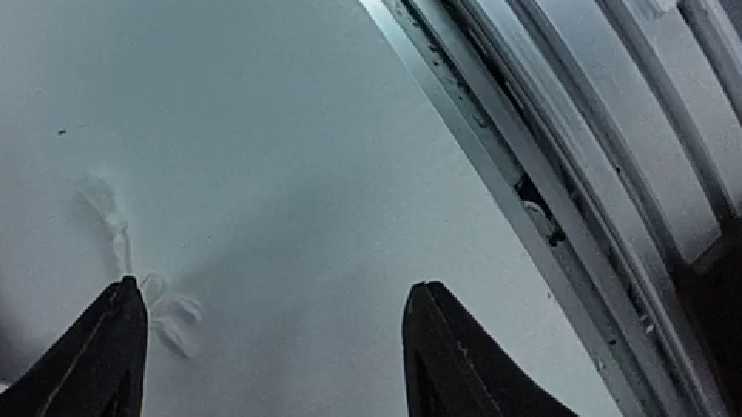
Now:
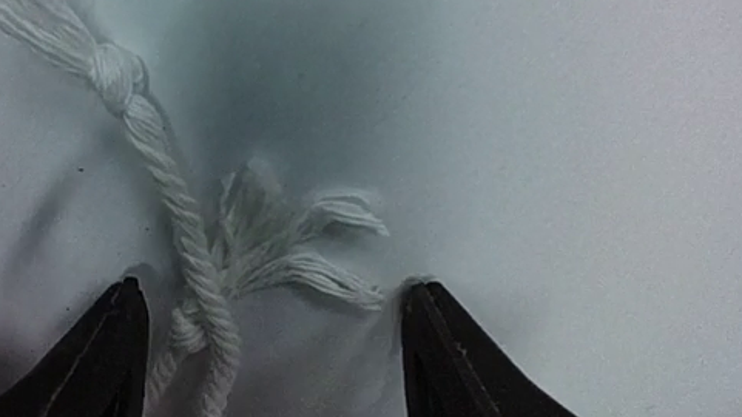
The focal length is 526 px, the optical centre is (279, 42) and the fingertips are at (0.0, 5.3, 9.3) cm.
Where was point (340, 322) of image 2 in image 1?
[174, 357]
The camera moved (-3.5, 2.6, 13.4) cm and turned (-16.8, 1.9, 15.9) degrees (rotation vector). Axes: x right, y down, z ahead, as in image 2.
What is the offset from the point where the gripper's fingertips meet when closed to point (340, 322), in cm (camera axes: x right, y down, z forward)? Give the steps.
In image 1: (174, 357)
Lens distortion: too large to triangulate
Depth by eye ≈ 9.9 cm
Right of the camera ≈ 1.3 cm
Down from the camera ≈ 5.9 cm
Offset = (right, down, depth) - fingertips = (1.3, 5.9, 9.9) - (0.0, 5.3, 9.3) = (1.3, 0.6, 0.6) cm
Would the fingertips close on that exact spot? yes
